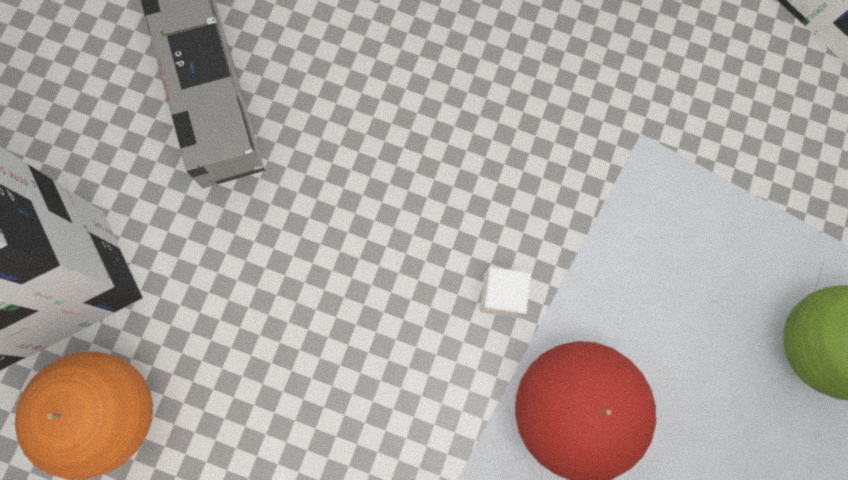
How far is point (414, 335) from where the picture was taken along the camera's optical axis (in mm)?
428

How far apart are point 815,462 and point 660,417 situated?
0.098m

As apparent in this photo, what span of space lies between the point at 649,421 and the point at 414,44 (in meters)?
0.284

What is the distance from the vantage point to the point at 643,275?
1.450 ft

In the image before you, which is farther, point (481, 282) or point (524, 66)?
point (524, 66)

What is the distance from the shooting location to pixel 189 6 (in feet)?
1.411

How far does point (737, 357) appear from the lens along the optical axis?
0.433 m

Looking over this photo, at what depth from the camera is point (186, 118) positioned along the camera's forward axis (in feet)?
1.357

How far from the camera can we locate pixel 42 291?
13.20 inches

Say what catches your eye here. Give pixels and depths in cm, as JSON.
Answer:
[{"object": "block", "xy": [505, 292], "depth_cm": 41.0}]

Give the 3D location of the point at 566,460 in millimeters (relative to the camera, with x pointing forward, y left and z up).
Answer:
(358, -74, -115)

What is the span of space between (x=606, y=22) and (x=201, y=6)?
0.272 m

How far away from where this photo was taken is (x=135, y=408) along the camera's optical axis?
0.368 metres

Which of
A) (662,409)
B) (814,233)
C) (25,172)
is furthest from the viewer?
(814,233)

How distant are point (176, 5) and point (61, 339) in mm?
217

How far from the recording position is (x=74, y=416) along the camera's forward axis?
1.145ft

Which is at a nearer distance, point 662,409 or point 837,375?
point 837,375

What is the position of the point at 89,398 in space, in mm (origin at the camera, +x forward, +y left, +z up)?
(353, 172, -82)
